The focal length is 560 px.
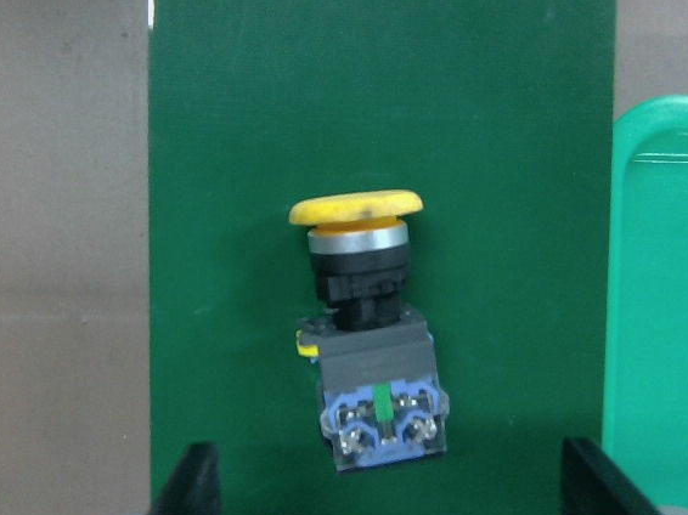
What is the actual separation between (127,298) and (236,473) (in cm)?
10.3

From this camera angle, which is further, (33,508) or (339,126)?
(33,508)

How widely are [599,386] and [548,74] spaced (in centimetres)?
10.3

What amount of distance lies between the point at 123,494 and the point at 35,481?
38mm

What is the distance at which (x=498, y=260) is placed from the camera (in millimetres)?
179

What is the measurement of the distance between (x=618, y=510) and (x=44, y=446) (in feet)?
0.752

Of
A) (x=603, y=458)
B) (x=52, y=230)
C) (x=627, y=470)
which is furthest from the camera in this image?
(x=627, y=470)

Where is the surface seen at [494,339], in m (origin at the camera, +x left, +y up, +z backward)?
(-0.048, -0.026, -0.181)

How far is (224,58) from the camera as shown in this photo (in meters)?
0.166

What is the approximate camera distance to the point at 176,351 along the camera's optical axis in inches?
6.77

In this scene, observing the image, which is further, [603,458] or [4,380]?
[4,380]

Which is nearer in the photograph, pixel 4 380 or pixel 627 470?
pixel 4 380

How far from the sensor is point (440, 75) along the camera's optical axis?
0.565ft

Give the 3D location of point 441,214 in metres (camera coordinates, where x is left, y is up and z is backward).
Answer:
(-0.031, 0.014, -0.176)

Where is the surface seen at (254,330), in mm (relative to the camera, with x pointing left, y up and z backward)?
(27, -23, -174)

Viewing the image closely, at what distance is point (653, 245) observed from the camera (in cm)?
25.8

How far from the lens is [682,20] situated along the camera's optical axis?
0.834 feet

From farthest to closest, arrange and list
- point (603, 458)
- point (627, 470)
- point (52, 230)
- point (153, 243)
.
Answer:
point (627, 470) → point (52, 230) → point (153, 243) → point (603, 458)

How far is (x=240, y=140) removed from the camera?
168mm

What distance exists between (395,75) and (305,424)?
11.2cm

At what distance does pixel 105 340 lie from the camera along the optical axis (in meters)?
0.244

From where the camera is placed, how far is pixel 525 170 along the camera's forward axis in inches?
6.97
